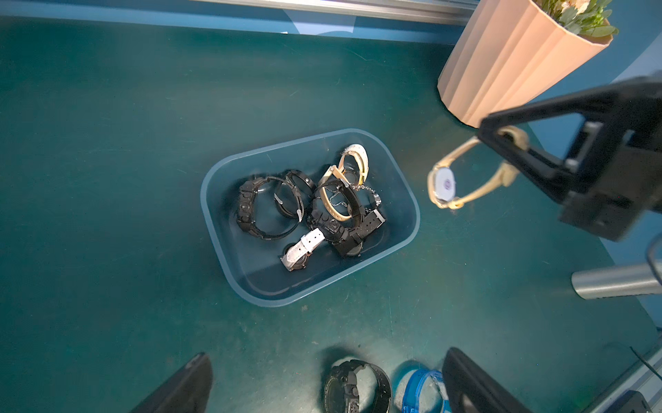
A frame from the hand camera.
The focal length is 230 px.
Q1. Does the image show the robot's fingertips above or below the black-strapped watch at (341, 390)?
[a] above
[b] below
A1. [a] above

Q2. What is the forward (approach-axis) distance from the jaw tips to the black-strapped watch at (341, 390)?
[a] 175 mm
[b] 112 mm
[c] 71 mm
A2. [c] 71 mm

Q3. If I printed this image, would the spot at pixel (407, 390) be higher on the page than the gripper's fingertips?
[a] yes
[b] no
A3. [b] no

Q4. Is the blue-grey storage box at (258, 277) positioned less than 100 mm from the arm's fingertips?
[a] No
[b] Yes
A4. [a] No

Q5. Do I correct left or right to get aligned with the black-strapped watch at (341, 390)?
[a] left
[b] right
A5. [b] right

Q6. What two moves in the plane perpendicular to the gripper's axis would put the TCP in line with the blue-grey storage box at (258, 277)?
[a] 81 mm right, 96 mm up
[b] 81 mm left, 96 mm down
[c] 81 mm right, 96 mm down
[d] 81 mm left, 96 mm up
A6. [b] 81 mm left, 96 mm down

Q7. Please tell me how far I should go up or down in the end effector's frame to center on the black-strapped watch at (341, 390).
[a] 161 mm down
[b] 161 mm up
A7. [a] 161 mm down

